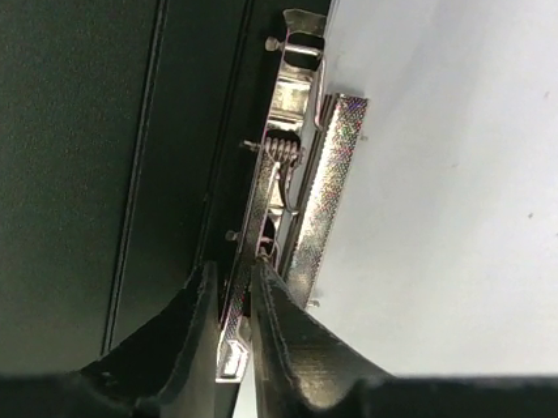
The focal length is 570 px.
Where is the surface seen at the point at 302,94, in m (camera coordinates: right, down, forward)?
(0.006, -0.028, 0.140)

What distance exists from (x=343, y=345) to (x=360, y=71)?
7.8 cm

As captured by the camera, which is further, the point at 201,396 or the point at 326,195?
the point at 326,195

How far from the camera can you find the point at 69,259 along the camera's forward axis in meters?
0.14

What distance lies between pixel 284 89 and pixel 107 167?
4.7cm

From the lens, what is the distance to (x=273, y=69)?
0.452 ft

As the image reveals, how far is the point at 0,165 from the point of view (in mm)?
129

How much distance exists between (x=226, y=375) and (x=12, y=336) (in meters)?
0.06

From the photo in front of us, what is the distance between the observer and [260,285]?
12.6 cm

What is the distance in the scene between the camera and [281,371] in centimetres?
7.9

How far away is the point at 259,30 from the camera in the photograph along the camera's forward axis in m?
0.13

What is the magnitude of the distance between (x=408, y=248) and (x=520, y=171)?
3.9 cm

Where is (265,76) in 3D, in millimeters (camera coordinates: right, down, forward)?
(-3, -32, 138)

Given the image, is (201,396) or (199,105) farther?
(199,105)

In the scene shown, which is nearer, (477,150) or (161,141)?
(161,141)

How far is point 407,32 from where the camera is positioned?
14.4 cm

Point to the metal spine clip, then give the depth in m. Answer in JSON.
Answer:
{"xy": [295, 143], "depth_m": 0.144}

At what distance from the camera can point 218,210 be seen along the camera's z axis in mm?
148
